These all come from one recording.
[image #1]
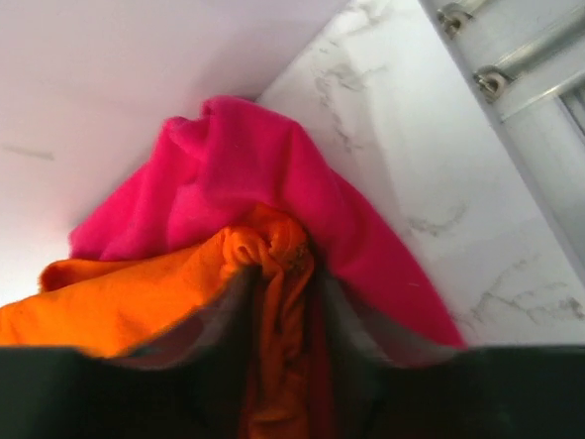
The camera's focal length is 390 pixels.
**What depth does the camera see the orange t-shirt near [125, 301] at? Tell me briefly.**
The scene depth at the orange t-shirt near [125, 301] is 15.5cm.

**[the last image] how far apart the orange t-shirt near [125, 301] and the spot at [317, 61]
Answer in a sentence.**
In the real scene, the orange t-shirt near [125, 301] and the spot at [317, 61] are separated by 12.8cm, point to point.

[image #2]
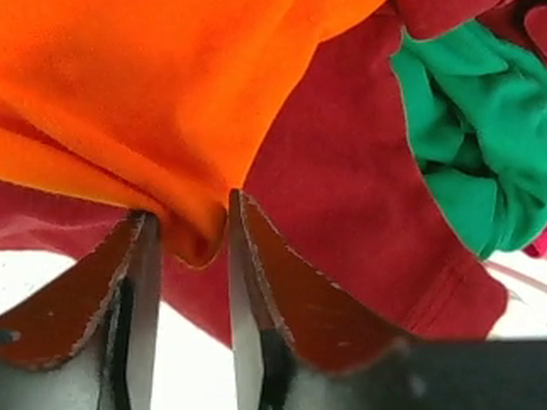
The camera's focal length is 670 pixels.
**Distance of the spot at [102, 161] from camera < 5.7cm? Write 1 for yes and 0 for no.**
0

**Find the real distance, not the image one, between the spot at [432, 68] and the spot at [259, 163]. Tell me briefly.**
Straight-line distance, the spot at [432, 68] to the spot at [259, 163]: 8.2cm.

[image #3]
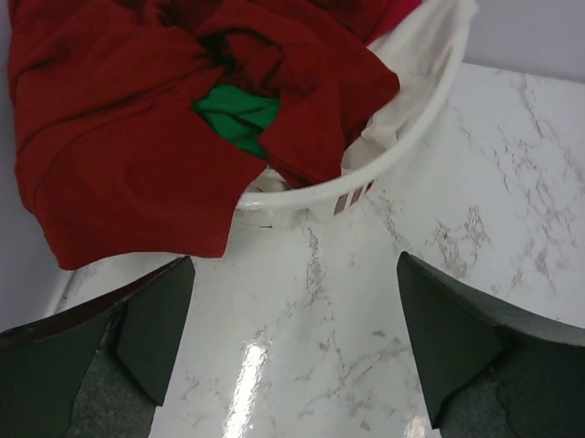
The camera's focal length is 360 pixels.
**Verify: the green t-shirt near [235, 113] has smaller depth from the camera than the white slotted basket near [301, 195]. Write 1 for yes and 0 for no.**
0

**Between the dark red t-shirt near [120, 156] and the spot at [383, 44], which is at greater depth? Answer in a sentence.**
Of the dark red t-shirt near [120, 156] and the spot at [383, 44], the camera is farther from the spot at [383, 44].

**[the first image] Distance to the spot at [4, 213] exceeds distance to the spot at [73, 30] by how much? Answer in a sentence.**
From the camera, the spot at [4, 213] is more distant than the spot at [73, 30] by 8.6cm.

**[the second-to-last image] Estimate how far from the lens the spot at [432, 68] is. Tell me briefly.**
From the lens, the spot at [432, 68] is about 22.8cm away.

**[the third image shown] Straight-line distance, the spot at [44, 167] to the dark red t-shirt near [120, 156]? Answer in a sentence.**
From the spot at [44, 167] to the dark red t-shirt near [120, 156] it is 5.8cm.

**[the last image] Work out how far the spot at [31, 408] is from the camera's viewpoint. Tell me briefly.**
The spot at [31, 408] sits 6.2cm from the camera.

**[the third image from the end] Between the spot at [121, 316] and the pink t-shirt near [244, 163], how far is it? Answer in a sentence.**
The vector from the pink t-shirt near [244, 163] to the spot at [121, 316] has a length of 8.6cm.

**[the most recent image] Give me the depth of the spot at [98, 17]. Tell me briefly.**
The scene depth at the spot at [98, 17] is 32.2cm.

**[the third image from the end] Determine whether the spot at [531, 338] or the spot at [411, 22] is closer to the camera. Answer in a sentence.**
The nearer to the camera, of the spot at [531, 338] and the spot at [411, 22], is the spot at [531, 338].

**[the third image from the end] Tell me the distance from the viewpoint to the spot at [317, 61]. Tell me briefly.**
The spot at [317, 61] is at a depth of 16.5cm.

